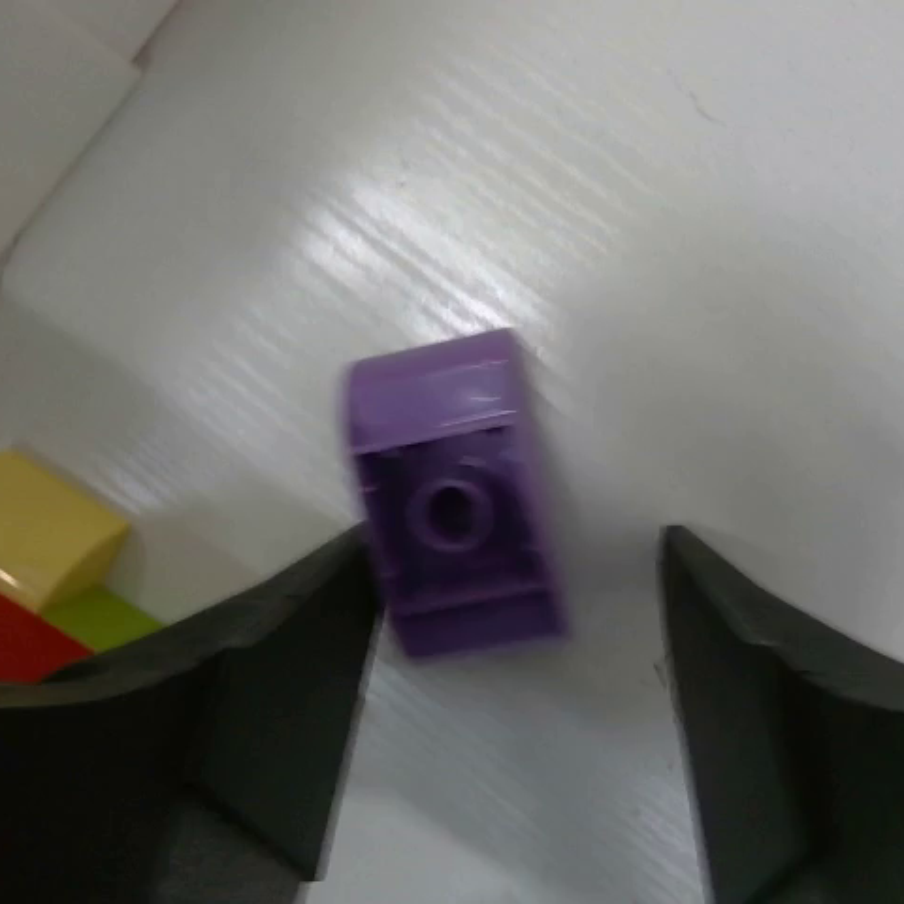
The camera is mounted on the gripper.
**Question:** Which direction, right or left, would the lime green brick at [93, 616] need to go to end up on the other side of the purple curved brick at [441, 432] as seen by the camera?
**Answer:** right

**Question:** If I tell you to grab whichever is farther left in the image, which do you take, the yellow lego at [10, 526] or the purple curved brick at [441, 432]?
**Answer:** the yellow lego

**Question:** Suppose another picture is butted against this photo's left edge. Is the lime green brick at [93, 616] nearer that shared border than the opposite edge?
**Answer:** yes

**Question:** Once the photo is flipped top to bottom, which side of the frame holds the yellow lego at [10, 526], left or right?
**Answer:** left

